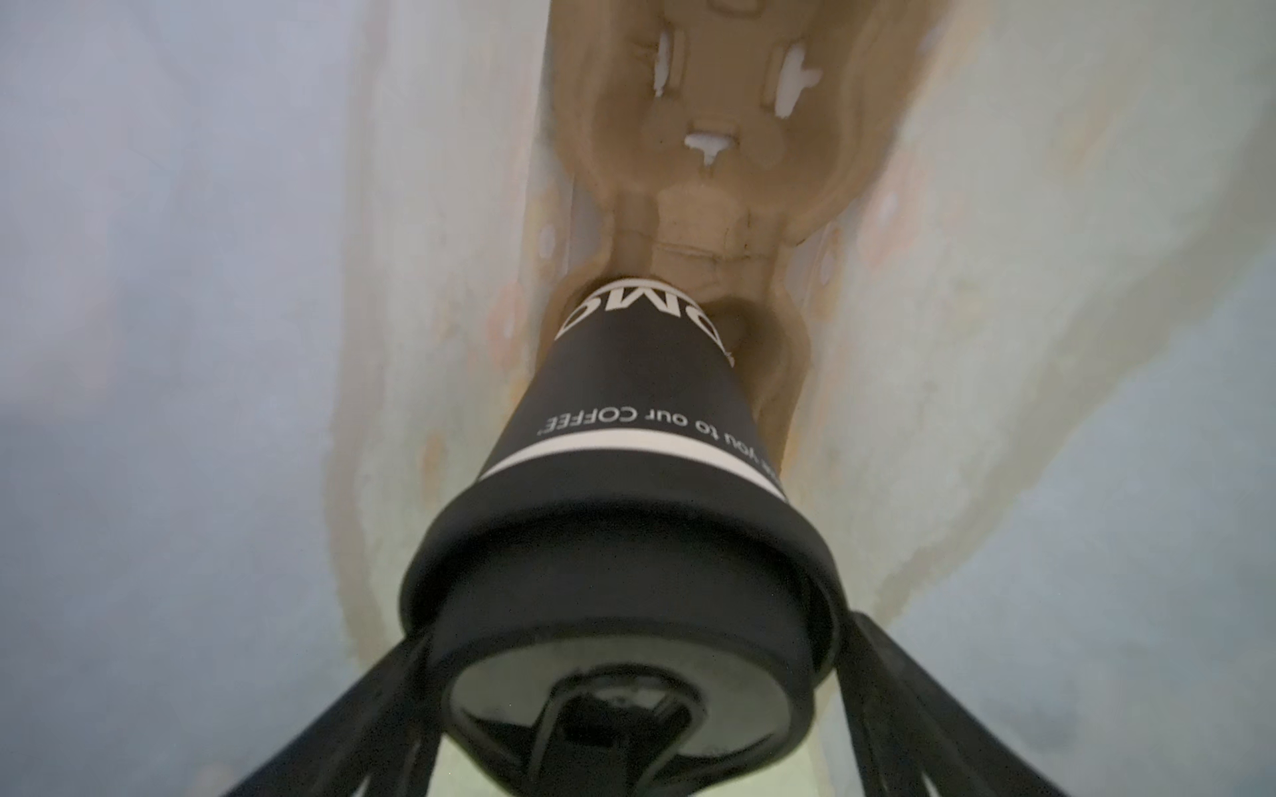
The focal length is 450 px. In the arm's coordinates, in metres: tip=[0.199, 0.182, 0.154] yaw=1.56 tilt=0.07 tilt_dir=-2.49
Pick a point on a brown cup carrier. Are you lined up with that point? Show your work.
Brown cup carrier: pixel (728, 109)
Spot straight below the gripper: (652, 371)
Gap right in the image ≈ 0.030 m
Gap up in the image ≈ 0.107 m
Image right, in the arm's axes = (cos(yaw), sin(yaw)) = (cos(1.56), sin(1.56)) = (0.011, 1.000)
Image up, in the arm's axes = (-sin(yaw), cos(yaw)) = (-1.000, 0.011)
Move = gap right · image right + gap up · image up = 0.030 · (0.011, 1.000) + 0.107 · (-1.000, 0.011) = (-0.107, 0.031) m
New position = tip + move = (0.199, 0.182) + (-0.107, 0.031) = (0.092, 0.213) m
Distance to move = √((-0.107)² + 0.031²) = 0.111 m
Lined up (within 0.02 m)? 0.111 ≥ 0.02, so no
